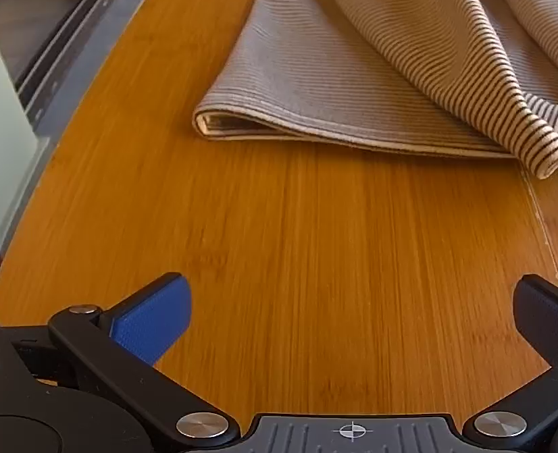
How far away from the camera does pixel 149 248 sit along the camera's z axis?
253 mm

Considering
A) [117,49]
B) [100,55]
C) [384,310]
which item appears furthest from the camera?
[100,55]

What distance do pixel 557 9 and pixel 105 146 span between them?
33.5cm

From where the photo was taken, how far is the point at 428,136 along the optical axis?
273 mm

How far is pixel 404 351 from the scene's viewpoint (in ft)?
0.679

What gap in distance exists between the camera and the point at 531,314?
11.8 cm

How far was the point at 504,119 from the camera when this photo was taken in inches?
8.69

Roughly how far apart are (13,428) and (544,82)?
13.74 inches

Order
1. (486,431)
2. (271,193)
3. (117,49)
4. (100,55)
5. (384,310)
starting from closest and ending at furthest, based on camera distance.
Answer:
(486,431)
(384,310)
(271,193)
(117,49)
(100,55)

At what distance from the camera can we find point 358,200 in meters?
0.262

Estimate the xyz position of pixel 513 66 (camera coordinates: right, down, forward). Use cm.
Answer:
(16.6, -11.1, 31.6)

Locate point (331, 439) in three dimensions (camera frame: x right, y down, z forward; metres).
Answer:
(0.006, 0.029, 0.063)

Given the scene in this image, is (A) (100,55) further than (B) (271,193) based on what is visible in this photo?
Yes

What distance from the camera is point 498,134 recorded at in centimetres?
22.8

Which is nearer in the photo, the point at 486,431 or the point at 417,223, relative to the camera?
the point at 486,431

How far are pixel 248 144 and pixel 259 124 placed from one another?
0.044 ft

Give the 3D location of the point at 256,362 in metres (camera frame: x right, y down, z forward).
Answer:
(-0.011, 0.058, 0.210)

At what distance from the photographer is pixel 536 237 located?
0.236 m

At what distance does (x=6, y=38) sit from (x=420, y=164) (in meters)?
1.528

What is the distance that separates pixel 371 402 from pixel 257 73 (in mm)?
206

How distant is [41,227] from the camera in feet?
0.873

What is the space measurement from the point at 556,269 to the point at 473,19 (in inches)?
5.63
